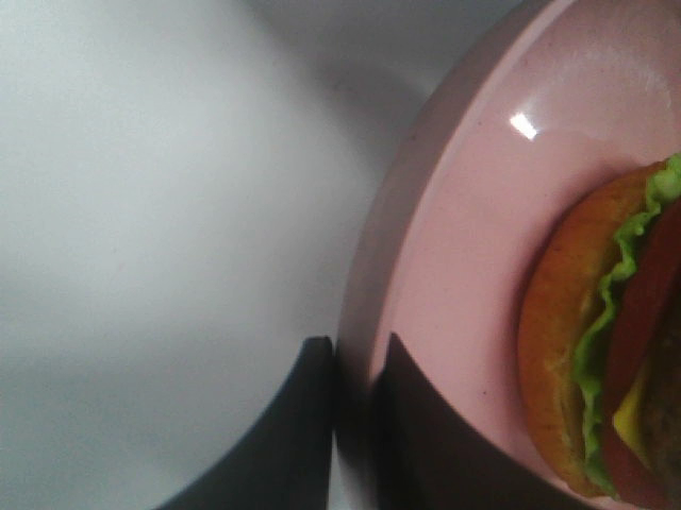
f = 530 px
Query: If you measured from the camera, would pixel (x=247, y=251) or pixel (x=1, y=140) be closer? Reply in plain English.
Result: In the depth comparison of pixel (x=247, y=251) and pixel (x=1, y=140), the closer one is pixel (x=1, y=140).
Query: Camera distance of pixel (x=30, y=317) in cm? Reply in plain English.
Result: Pixel (x=30, y=317) is at a depth of 16.8 cm.
Query: How far is pixel (x=630, y=153) from me, looking through this camera in cm? Reply in plain English.
Result: Along the camera's viewing axis, pixel (x=630, y=153) is 15.1 cm out.
Query: What depth does the camera see pixel (x=517, y=273) at in cm? Reply in plain English.
Result: In camera coordinates, pixel (x=517, y=273) has a depth of 14.4 cm.
Query: Tell which is farther away: pixel (x=234, y=164) or pixel (x=16, y=140). Reply in plain English.
Result: Between pixel (x=234, y=164) and pixel (x=16, y=140), the more distant from the lens is pixel (x=234, y=164).
Query: Determine the distance from pixel (x=1, y=140) to pixel (x=630, y=153). I need it in cm. Reply in plain English.
Result: The real-world distance between pixel (x=1, y=140) and pixel (x=630, y=153) is approximately 18.0 cm.
